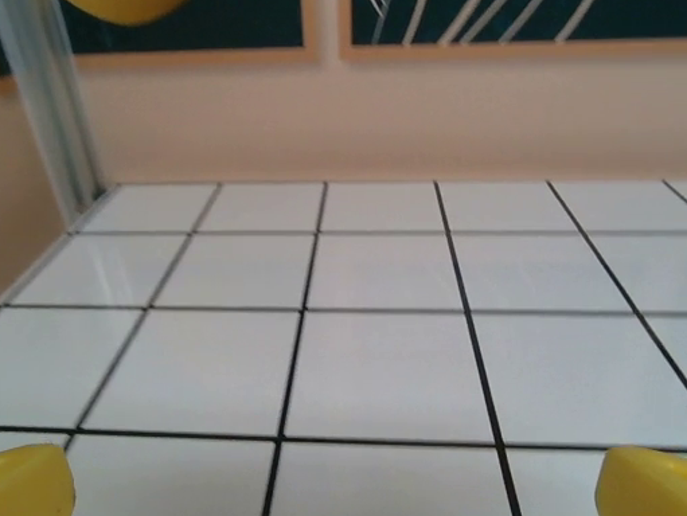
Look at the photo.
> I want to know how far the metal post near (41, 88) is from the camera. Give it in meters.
roughly 0.477 m
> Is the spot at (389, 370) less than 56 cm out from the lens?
yes
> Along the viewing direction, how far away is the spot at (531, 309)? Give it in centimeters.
roughly 32.3 cm
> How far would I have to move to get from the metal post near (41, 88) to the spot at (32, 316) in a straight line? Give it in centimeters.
roughly 25.4 cm
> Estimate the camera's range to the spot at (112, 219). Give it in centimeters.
roughly 44.5 cm
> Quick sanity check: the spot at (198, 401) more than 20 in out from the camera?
no
